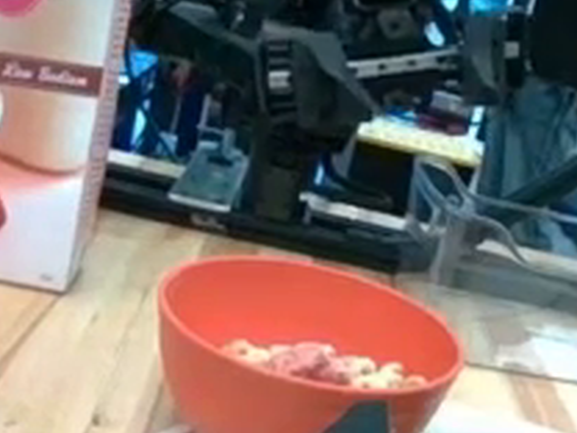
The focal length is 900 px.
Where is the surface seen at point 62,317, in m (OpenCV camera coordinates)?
(-0.135, 0.062, 0.563)

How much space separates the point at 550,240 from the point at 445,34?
17.1 centimetres

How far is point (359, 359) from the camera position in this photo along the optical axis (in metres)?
0.464

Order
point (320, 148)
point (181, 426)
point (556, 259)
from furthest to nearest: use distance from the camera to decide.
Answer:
point (320, 148) → point (556, 259) → point (181, 426)

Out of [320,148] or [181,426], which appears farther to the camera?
[320,148]

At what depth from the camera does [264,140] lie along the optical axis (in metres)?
0.745

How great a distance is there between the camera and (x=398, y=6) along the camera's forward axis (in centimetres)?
60.6

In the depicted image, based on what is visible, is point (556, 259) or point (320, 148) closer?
point (556, 259)

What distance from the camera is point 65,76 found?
0.557 m

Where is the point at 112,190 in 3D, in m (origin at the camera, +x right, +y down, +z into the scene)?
(-0.144, -0.021, 0.781)

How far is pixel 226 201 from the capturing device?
792 mm

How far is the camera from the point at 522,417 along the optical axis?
1.850ft

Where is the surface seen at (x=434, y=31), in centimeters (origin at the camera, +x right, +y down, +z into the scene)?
(10.1, -12.6, 61.8)

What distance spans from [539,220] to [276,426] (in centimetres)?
33.6

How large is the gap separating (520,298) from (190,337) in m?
0.310

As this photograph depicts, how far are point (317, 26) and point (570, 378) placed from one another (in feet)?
1.081

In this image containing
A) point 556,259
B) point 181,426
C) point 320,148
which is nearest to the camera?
point 181,426

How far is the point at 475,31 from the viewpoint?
597mm

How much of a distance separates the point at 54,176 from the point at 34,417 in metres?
0.173

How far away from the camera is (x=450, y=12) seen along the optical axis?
63.7 centimetres

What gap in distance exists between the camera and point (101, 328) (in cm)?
55.7

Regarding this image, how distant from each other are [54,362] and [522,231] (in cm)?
32.7
